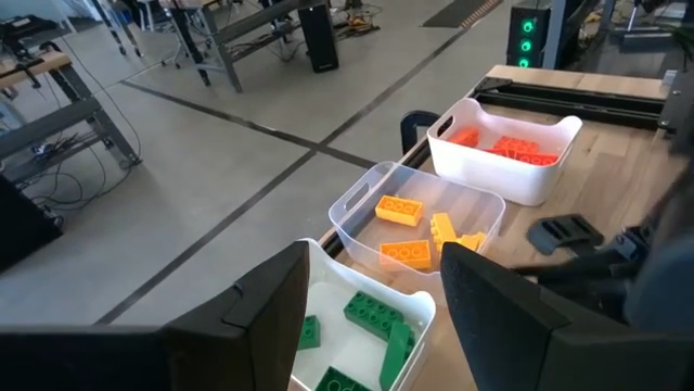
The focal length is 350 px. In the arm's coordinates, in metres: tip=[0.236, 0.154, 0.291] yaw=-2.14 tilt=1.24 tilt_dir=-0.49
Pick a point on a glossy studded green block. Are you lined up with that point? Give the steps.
Glossy studded green block: pixel (309, 340)
Spot straight below the gripper: below the image
Gap right in the image ≈ -0.120 m
Gap up in the image ≈ 0.139 m
Image right, in the arm's axes = (cos(yaw), sin(yaw)) = (cos(-2.14), sin(-2.14)) = (-0.539, -0.842)
Image up, in the arm's axes = (-sin(yaw), cos(yaw)) = (0.842, -0.539)
Move = gap right × image right + gap up × image up = -0.120 × (-0.539, -0.842) + 0.139 × (0.842, -0.539) = (0.182, 0.026) m
New position = tip + move = (0.236, 0.154) + (0.182, 0.026) = (0.418, 0.180) m
Length of the move = √(0.182² + 0.026²) = 0.184 m
Lined up (within 0.02 m)? 0.184 ≥ 0.02, so no
